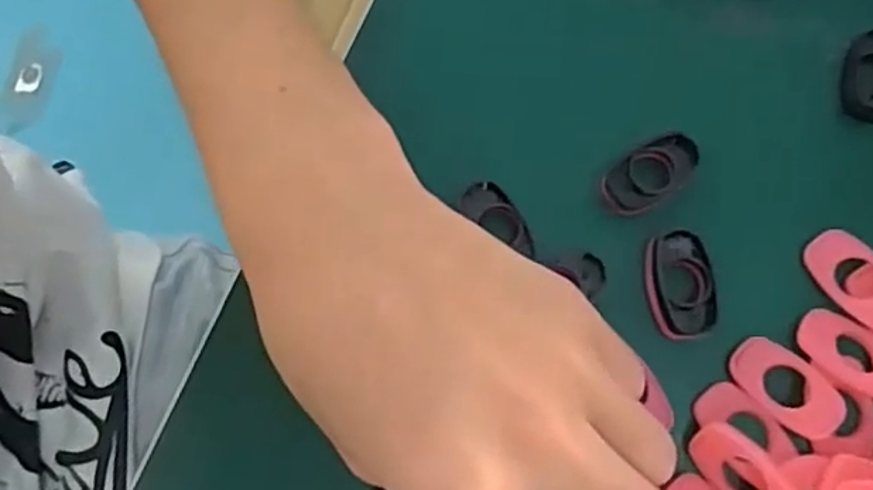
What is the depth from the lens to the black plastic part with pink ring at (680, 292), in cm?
24.4
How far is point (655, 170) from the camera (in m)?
0.25
